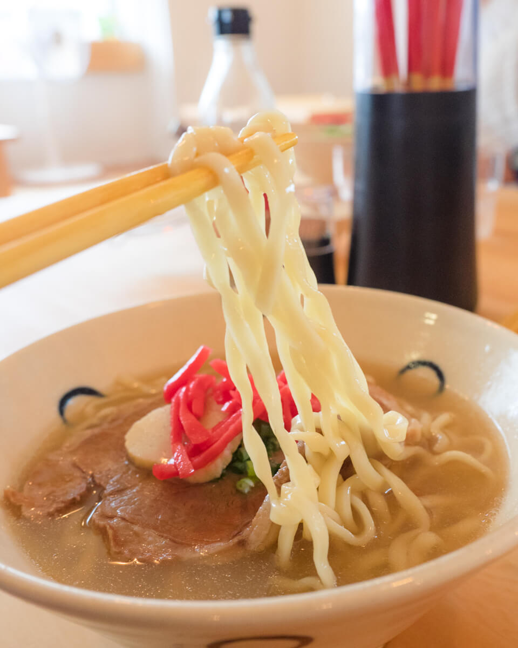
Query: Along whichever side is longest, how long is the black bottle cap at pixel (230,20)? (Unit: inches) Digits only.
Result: 1.2
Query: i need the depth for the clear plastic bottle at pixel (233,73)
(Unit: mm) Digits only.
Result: 732
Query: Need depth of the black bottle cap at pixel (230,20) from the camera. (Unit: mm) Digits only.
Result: 687
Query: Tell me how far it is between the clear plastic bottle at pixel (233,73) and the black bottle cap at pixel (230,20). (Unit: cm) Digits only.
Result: 5.3
